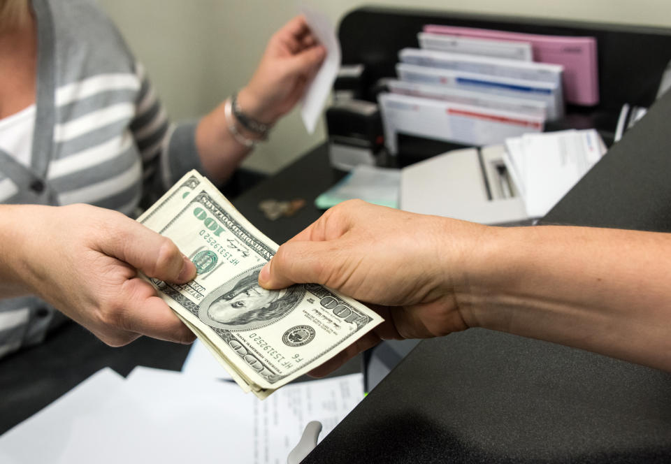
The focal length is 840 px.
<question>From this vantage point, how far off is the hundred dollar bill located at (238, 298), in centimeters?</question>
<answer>Approx. 44.8cm.</answer>
